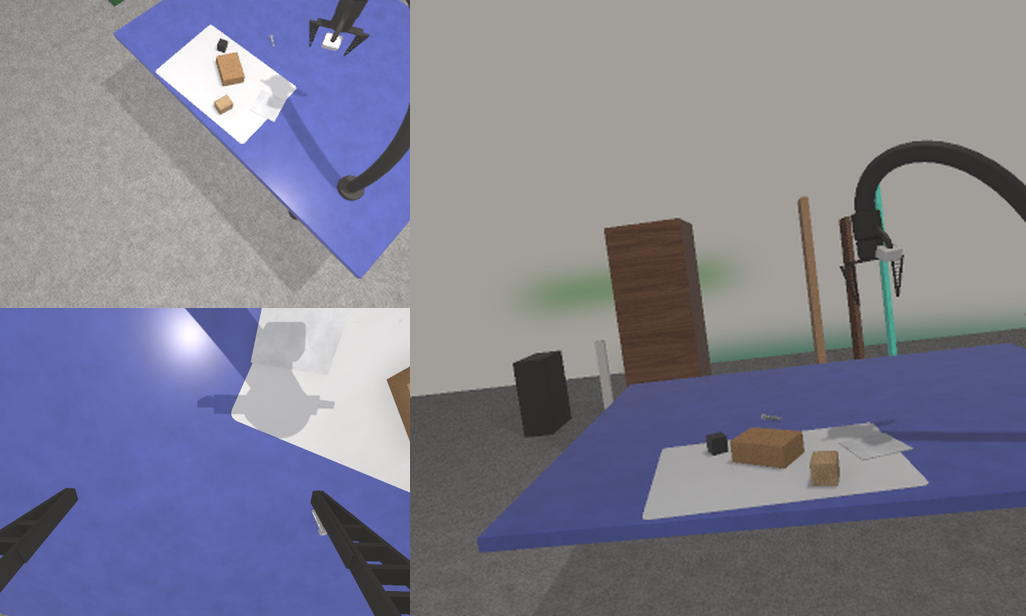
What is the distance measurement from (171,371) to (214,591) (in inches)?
18.30

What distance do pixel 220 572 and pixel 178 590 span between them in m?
0.111

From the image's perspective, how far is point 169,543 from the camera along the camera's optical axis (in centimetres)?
50.5

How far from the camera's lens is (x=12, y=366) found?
376mm

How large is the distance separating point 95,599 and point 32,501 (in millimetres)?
280

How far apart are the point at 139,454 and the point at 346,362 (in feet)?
1.109

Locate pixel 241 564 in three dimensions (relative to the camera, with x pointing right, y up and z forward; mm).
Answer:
(75, -209, 515)

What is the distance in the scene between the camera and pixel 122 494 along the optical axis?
1.515 feet

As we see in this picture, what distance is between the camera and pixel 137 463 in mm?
432

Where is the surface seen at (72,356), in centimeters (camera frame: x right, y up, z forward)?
(-19.0, 15.1, 36.3)

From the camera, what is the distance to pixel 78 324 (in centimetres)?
34.4

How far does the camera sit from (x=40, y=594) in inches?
23.95

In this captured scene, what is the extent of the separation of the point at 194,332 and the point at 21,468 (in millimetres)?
382

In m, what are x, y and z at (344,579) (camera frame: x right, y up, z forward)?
(0.288, -0.241, 0.511)

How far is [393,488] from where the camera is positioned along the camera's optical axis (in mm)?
413

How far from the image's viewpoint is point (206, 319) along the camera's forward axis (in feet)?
1.078

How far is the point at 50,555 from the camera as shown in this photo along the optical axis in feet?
1.793

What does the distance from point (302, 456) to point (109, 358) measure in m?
0.328
